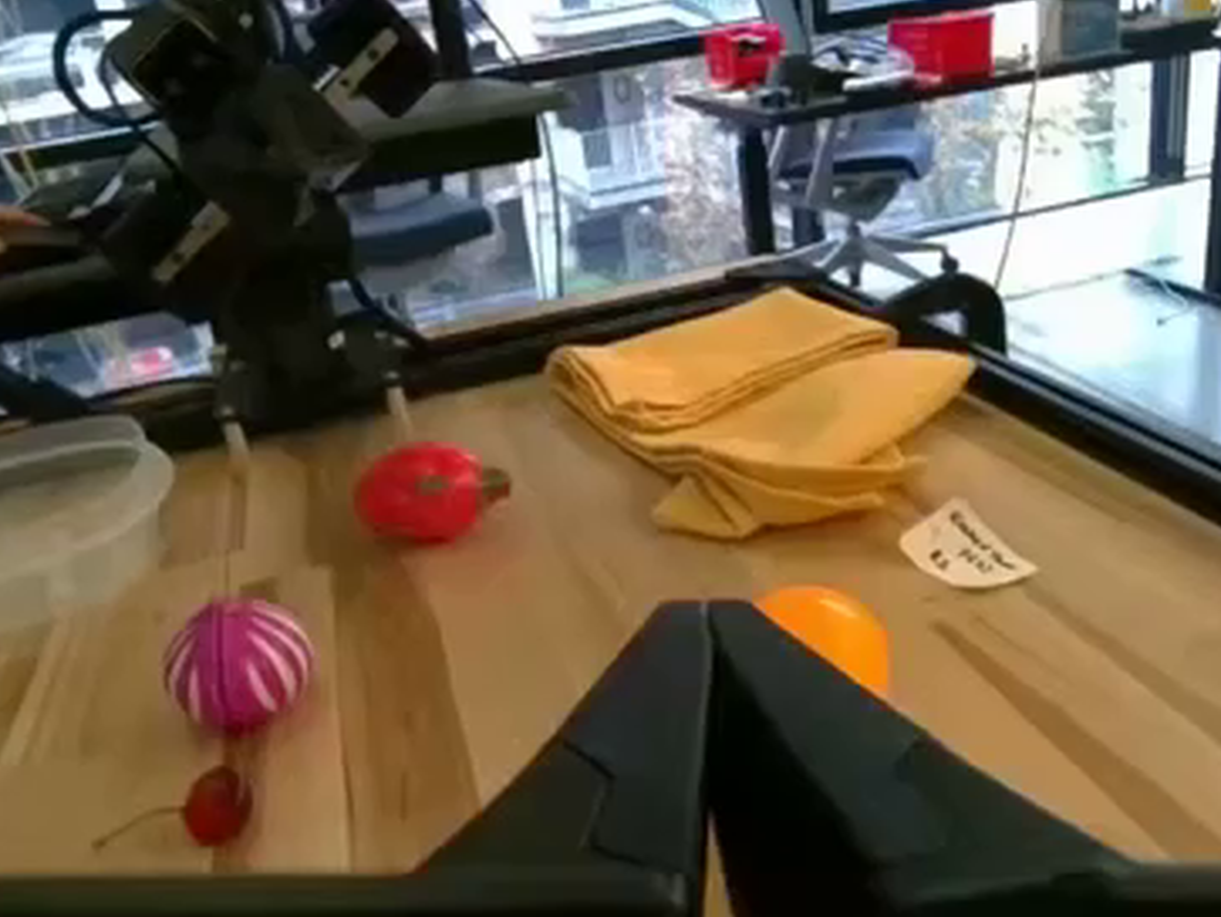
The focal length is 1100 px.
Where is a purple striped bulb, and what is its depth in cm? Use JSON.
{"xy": [241, 652], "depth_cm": 41.4}
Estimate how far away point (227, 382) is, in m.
0.727
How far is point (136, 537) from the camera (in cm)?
55.8
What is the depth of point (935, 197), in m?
3.600
